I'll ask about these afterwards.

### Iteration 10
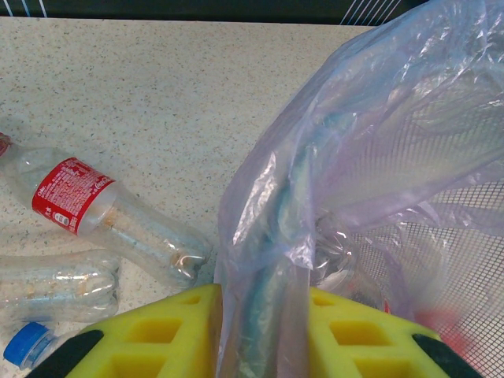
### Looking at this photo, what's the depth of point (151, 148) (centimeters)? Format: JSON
{"result_cm": 37.2}

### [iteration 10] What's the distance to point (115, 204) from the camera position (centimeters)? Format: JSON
{"result_cm": 33.0}

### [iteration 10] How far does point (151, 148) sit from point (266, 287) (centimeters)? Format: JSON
{"result_cm": 33.3}


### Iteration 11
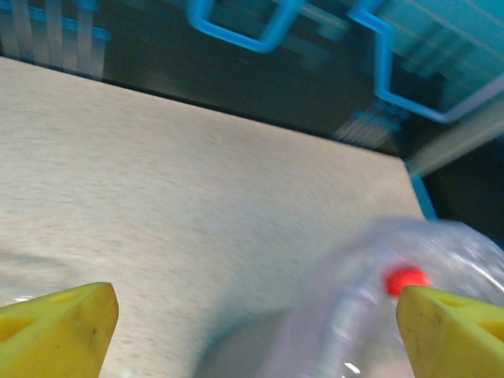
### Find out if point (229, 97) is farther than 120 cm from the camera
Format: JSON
{"result": false}

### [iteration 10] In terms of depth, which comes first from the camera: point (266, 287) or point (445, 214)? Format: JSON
{"result": "point (266, 287)"}

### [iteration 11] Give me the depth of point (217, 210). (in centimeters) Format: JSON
{"result_cm": 48.4}


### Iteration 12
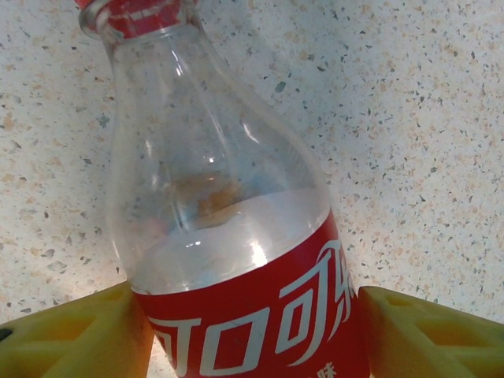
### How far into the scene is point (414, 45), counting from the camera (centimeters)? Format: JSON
{"result_cm": 14.8}

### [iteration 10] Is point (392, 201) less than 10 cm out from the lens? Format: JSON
{"result": false}

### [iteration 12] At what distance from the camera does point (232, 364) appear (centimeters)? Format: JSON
{"result_cm": 7.2}


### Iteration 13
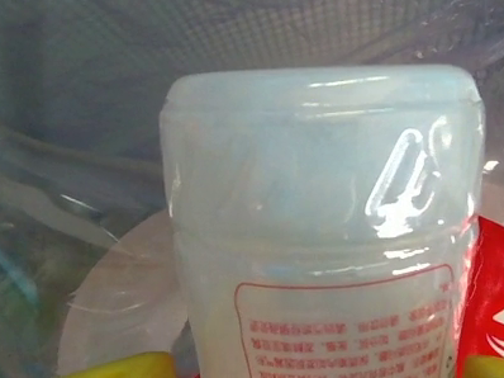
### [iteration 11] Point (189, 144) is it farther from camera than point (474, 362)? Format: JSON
{"result": true}

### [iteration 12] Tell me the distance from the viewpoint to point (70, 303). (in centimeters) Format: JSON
{"result_cm": 7.5}

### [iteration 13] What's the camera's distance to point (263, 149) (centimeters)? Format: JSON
{"result_cm": 7.0}

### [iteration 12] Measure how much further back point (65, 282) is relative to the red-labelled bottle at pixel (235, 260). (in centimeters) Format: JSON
{"result_cm": 3.6}

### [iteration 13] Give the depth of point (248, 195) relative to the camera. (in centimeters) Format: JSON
{"result_cm": 7.2}

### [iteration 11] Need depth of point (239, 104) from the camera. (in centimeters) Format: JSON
{"result_cm": 57.9}

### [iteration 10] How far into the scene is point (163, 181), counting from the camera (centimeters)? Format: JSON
{"result_cm": 36.1}

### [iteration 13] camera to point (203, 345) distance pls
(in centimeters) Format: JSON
{"result_cm": 8.3}

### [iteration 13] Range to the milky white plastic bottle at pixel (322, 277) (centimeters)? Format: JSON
{"result_cm": 7.1}

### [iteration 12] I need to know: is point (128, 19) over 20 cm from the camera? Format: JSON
{"result": false}

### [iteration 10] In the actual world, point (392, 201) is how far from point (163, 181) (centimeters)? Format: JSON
{"result_cm": 24.9}

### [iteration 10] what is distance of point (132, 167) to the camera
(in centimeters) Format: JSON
{"result_cm": 35.6}

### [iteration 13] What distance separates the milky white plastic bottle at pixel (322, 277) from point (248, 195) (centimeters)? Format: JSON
{"result_cm": 1.6}

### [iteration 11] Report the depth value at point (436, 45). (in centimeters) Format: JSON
{"result_cm": 50.8}

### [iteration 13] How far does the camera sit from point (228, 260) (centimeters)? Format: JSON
{"result_cm": 7.5}

